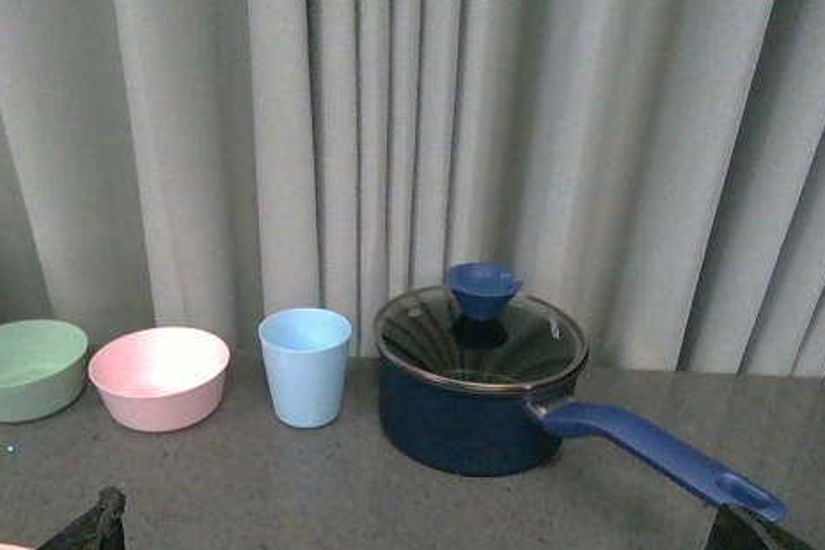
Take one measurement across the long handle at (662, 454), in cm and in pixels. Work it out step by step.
Actual span: about 16.1 cm
Endpoints: (550, 405), (787, 510)
Span in the image = sqrt((787 - 550)^2 + (510 - 405)^2) = 259 px
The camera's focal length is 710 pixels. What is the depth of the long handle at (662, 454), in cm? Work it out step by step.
Distance = focal length * actual span / span in the image = 710 * 16.1 / 259 = 44.1 cm
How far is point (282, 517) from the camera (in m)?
0.50
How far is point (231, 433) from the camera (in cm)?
58.7
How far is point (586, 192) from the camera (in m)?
0.61
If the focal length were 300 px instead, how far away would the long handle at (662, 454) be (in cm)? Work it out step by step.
Distance = focal length * actual span / span in the image = 300 * 16.1 / 259 = 18.6 cm
